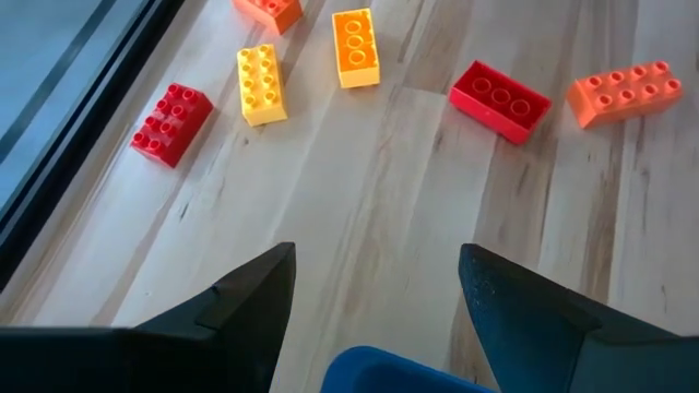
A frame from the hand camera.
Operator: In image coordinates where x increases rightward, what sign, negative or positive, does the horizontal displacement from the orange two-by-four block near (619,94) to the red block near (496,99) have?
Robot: negative
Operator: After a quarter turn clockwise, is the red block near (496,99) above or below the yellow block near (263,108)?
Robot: below
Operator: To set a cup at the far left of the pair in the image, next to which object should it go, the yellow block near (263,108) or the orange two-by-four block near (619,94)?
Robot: the yellow block
